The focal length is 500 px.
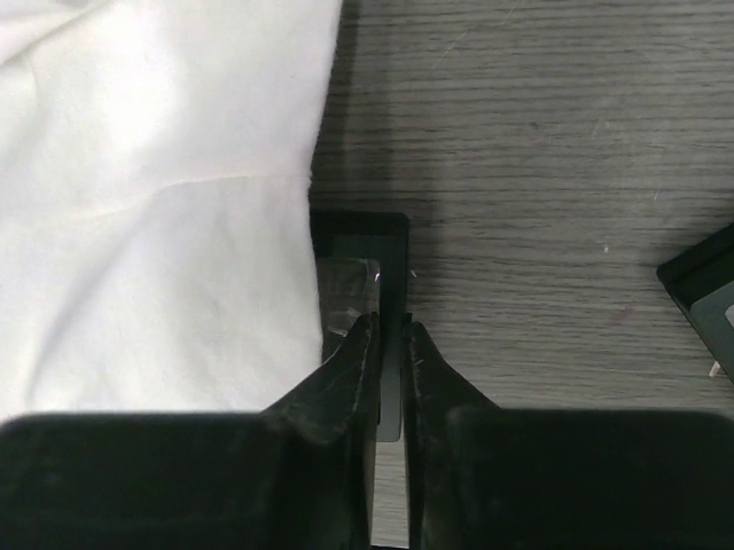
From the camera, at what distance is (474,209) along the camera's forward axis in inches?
5.59

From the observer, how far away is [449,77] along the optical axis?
0.424ft

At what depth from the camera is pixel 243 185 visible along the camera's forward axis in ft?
0.476

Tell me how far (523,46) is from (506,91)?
0.011 m

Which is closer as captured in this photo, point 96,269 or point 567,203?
point 567,203

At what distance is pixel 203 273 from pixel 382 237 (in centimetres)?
5.9

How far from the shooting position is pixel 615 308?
146 mm

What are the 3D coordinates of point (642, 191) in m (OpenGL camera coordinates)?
(0.076, 0.023, -0.131)

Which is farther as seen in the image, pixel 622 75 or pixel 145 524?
pixel 622 75

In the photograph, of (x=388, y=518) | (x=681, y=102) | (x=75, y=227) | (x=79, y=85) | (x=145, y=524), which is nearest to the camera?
(x=145, y=524)

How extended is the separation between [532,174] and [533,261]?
0.026m

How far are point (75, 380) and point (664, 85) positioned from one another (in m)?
0.212

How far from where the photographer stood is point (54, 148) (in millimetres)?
152

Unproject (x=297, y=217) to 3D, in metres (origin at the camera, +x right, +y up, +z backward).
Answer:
(-0.019, 0.016, -0.143)

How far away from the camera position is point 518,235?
5.61 inches

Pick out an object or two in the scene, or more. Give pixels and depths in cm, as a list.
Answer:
- small black tray (361, 230): 14.0 cm

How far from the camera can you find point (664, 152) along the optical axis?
0.126m

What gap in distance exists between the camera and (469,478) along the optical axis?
0.040m
